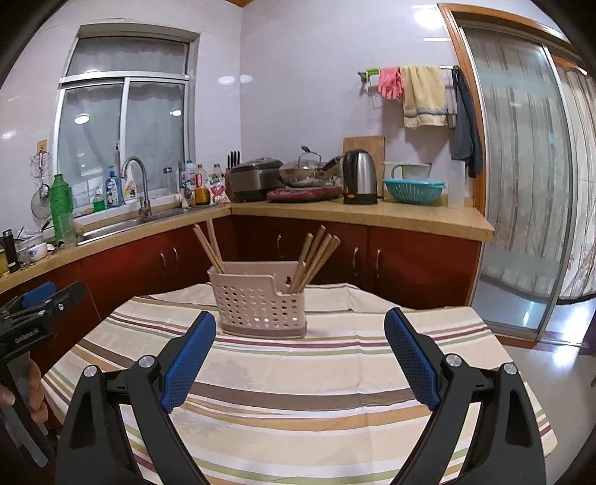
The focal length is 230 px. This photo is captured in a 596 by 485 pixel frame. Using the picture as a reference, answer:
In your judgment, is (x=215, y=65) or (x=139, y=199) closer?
(x=139, y=199)

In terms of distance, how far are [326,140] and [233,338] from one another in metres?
1.261

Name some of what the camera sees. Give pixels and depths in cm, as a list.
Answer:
- pink basket (261, 299): 41.3 cm

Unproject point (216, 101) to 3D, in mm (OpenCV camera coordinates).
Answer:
(-662, -1206, 1457)

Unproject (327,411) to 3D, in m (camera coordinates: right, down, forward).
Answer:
(0.041, 0.230, 0.271)

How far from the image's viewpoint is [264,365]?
372mm

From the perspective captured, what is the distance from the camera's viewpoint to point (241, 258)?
1.192 m

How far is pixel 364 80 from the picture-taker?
1.010 meters

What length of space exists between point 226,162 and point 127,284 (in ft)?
3.447

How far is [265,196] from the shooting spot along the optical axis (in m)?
1.228

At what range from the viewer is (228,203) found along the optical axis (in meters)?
1.230

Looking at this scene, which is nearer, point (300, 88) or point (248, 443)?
point (248, 443)

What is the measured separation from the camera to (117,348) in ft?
1.205

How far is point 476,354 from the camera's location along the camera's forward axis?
12.29 inches

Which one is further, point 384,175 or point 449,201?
point 384,175

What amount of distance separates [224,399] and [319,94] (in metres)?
1.571

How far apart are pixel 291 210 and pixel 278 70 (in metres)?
1.283

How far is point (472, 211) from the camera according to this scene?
75.8cm
